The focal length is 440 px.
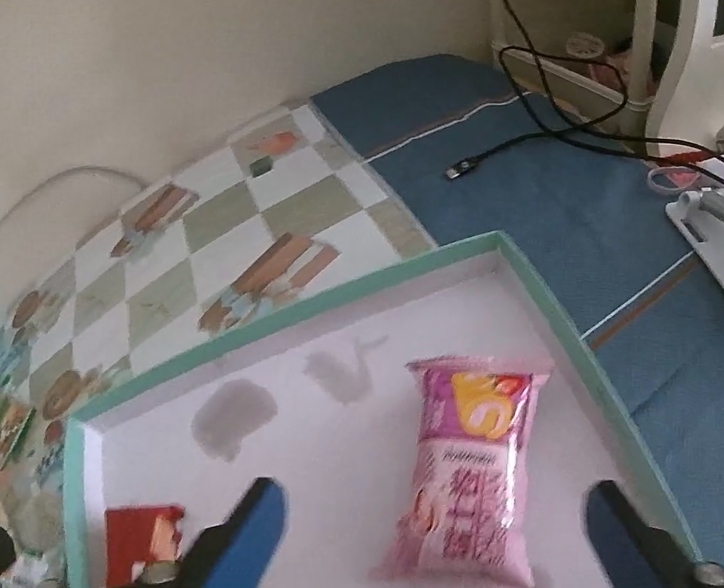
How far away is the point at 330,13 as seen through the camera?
1.334 feet

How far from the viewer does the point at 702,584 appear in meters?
0.047

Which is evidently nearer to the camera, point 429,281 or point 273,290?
point 429,281

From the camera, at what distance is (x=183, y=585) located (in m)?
0.063

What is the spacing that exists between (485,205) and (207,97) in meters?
0.318

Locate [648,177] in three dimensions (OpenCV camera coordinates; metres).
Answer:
(0.205, -0.095, 0.268)

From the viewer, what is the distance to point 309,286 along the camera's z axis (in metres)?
0.280

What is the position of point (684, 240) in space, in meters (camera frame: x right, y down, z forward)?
(0.209, -0.044, 0.234)

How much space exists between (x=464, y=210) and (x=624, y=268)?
0.369ft

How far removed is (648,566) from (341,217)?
0.932ft

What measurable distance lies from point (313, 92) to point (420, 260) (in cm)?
32.9

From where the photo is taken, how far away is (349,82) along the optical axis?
463 mm

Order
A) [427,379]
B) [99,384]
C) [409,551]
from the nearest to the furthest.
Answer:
[409,551] → [427,379] → [99,384]

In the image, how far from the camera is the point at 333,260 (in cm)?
28.9

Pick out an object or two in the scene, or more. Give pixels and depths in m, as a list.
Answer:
- pink pack (470,473): 0.148 m
- shallow tray (298,312): 0.238 m

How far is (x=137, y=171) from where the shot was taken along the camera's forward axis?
1.401 ft

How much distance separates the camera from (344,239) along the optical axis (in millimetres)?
297

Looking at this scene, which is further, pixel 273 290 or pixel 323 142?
pixel 323 142
